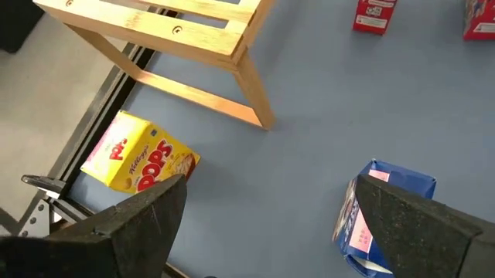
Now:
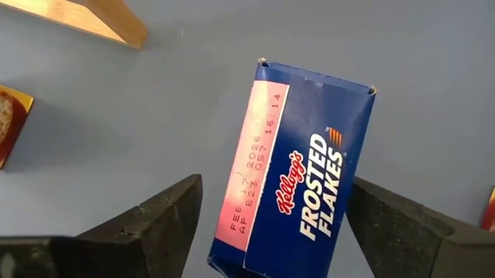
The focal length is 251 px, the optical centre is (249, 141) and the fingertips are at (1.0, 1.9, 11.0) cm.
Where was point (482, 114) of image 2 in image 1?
out of view
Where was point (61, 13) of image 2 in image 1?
[224, 107]
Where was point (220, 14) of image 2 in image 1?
[325, 110]
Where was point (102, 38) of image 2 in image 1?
[245, 123]
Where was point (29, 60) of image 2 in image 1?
[200, 133]
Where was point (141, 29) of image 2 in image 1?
[273, 119]
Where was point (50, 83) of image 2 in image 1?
[211, 148]
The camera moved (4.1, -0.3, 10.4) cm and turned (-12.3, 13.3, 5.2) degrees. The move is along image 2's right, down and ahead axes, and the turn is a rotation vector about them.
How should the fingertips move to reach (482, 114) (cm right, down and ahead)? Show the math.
In image 1: out of view, so can't triangulate
Estimated depth: about 20.7 cm
Right of the camera: about 19.4 cm
Down from the camera: about -2.2 cm
Offset = (right, down, depth) - fingertips = (19.4, -2.2, 20.7) - (1.0, 1.9, 11.0) = (18.4, -4.1, 9.7) cm
Would closing now pinch that exact spot? no
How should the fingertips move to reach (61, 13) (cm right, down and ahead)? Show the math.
In image 1: (224, 107)
Lens distortion: small
Without the rotation = (224, 107) rotated by (12.3, -13.3, -5.2) degrees = (153, 51)
Disparity in x = 153 - 61 = 92 px
Pixels from centre = 153 - 249 = -96 px
Depth = (focal length * move right - pixels from centre * move ahead) / disparity = (251 * 4.1 - (-96) * 10.4) / 92 = (1029.1 - (-998.4)) / 92 = 2027.5 / 92 = 22.0 cm
Right of the camera: about -16.7 cm
Down from the camera: about -11.3 cm
Offset = (right, down, depth) - fingertips = (-16.7, -11.3, 22.0) - (1.0, 1.9, 11.0) = (-17.7, -13.2, 11.0) cm
Would closing now pinch that exact spot? no
